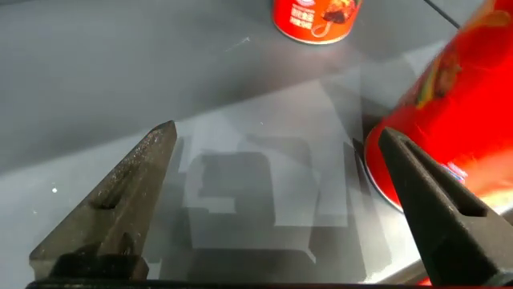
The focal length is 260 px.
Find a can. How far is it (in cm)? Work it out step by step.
Position in the image: (316, 21)
Edges: (274, 22), (353, 22)
Span in pixels = 353 - 274 = 79 px
Actual span: about 6.1 cm
Depth = focal length * actual span / span in pixels = 260 * 6.1 / 79 = 20.1 cm
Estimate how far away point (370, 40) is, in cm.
21.3
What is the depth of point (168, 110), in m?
0.169
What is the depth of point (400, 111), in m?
0.134
